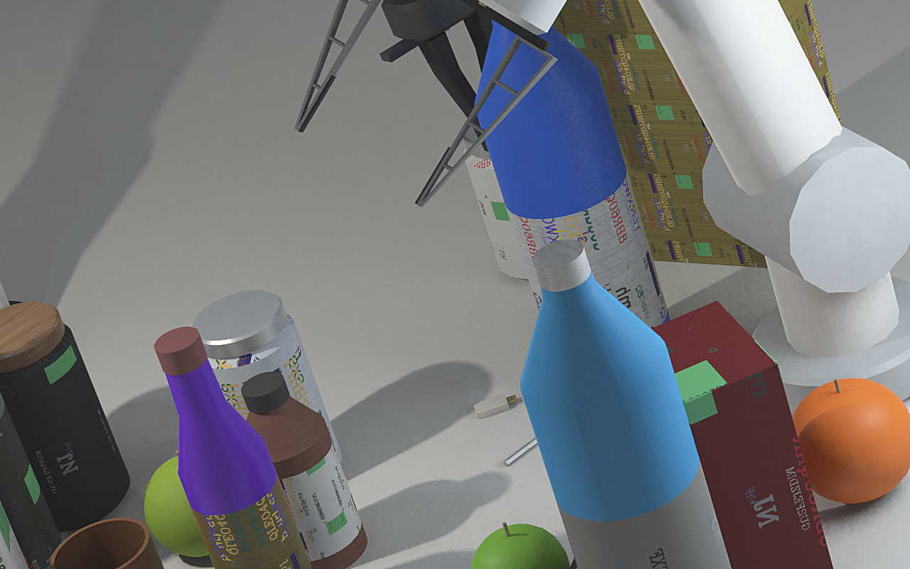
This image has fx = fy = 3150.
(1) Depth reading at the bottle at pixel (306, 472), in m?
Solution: Roughly 2.10 m
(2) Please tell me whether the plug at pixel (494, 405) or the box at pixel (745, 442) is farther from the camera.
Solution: The plug
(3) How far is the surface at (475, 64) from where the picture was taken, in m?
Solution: Roughly 2.77 m
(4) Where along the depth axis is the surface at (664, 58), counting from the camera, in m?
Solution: Roughly 2.26 m
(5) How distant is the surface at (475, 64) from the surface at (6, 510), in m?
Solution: Roughly 0.79 m
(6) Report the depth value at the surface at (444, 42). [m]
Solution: Roughly 2.21 m
